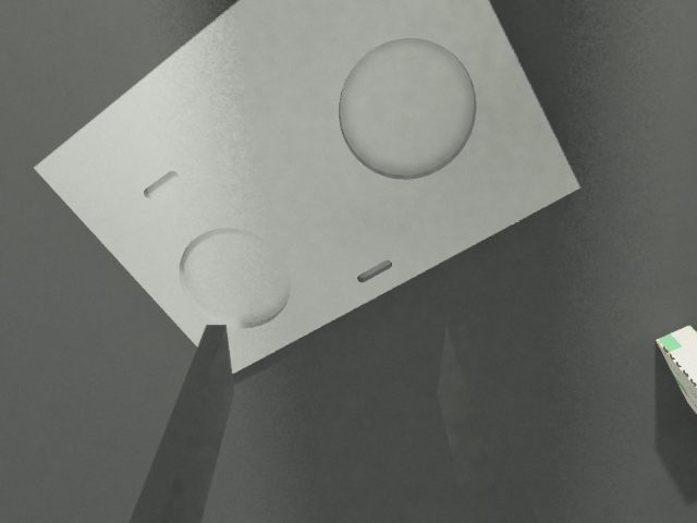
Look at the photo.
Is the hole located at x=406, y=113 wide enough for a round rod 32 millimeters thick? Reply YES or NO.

YES

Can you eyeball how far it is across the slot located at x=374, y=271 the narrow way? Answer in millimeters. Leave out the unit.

4

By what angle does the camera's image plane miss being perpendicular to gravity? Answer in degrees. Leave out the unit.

26

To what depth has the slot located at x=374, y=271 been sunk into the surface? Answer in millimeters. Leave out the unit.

4

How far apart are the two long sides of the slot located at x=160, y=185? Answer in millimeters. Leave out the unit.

5

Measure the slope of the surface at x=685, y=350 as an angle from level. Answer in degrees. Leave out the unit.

90

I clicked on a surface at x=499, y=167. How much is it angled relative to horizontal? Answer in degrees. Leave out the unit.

0

